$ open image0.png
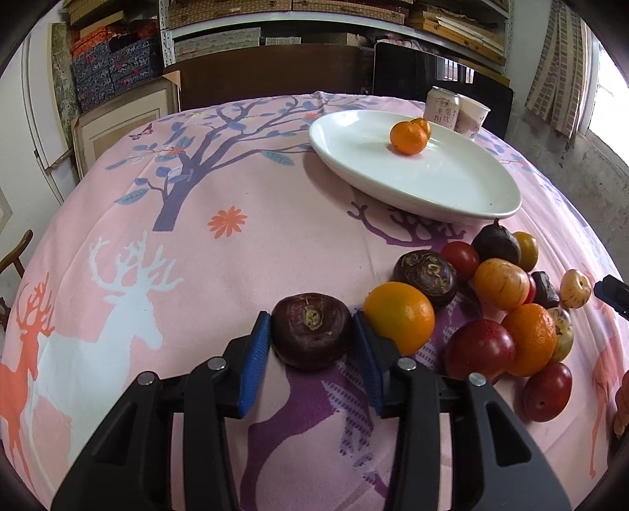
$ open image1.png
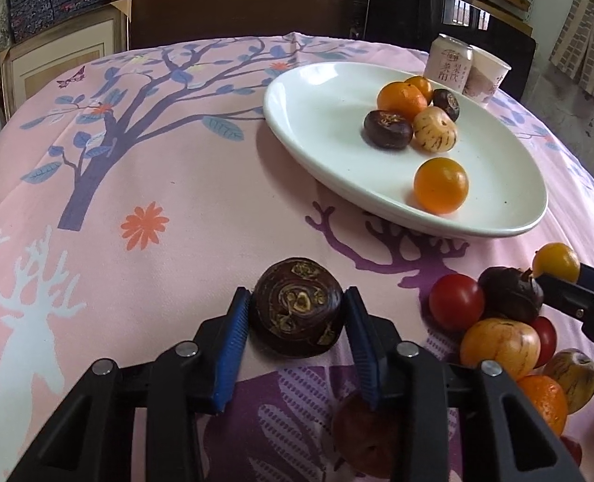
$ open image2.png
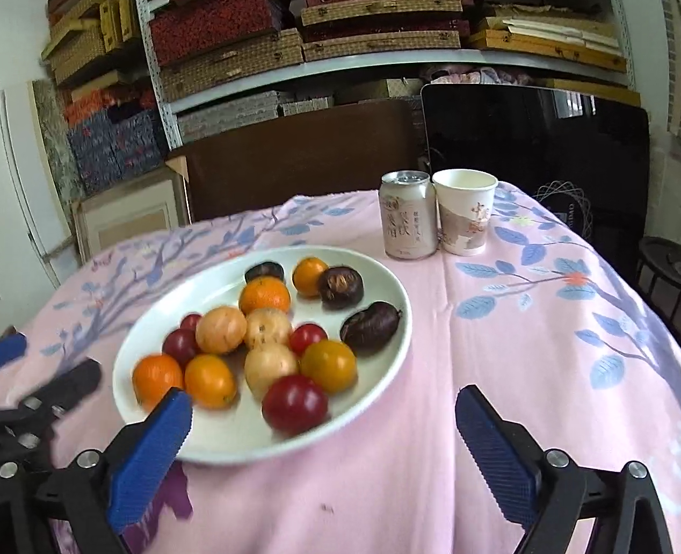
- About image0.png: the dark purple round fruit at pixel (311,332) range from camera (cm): 11.1
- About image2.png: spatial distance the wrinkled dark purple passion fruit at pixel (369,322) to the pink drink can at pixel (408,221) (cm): 15.1
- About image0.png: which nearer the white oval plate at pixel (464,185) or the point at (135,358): point at (135,358)
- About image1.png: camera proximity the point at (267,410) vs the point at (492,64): point at (267,410)
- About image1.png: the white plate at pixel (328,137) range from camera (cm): 21.9
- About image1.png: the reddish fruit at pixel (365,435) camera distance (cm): 8.0
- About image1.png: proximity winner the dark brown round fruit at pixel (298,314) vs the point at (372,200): dark brown round fruit at pixel (298,314)
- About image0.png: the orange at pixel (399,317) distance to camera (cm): 10.4
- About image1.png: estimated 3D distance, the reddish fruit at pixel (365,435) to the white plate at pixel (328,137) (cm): 20.4
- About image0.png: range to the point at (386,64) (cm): 184.8
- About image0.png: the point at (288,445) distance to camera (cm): 9.0
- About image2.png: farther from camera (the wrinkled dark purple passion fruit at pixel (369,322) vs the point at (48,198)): point at (48,198)
